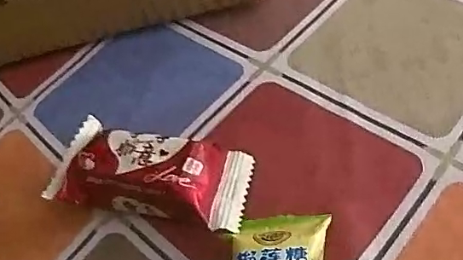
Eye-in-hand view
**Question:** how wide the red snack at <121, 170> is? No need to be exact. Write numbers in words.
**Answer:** two centimetres

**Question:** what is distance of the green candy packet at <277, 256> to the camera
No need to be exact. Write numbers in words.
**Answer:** twelve centimetres

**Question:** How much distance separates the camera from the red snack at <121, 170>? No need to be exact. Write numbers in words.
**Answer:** fifteen centimetres

